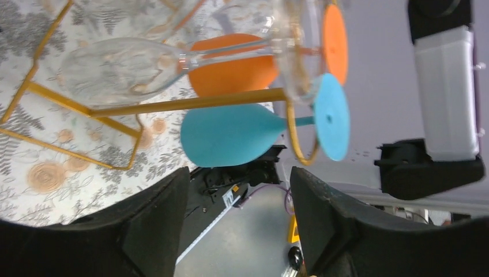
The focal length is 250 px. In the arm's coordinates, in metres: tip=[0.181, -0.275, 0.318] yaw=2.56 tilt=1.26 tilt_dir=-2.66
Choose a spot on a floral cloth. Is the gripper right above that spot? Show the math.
Floral cloth: at (56, 187)
Going straight down, the gripper lands at: (48, 170)
Gap right in the image ~ 0.010 m
Gap up in the image ~ -0.023 m
Image right, in the arm's axes = (cos(yaw), sin(yaw)) = (cos(2.56), sin(2.56)) = (-0.836, 0.549)
Image up, in the arm's axes = (-sin(yaw), cos(yaw)) = (-0.549, -0.836)
Move = gap right * image right + gap up * image up = 0.010 * (-0.836, 0.549) + (-0.023) * (-0.549, -0.836) = (0.004, 0.025) m
Target = tip + move = (0.181, -0.275) + (0.004, 0.025) = (0.185, -0.250) m
Length of the move = sqrt(0.004**2 + 0.025**2) = 0.025 m
Lined up (within 0.02 m)? 0.025 >= 0.02, so no
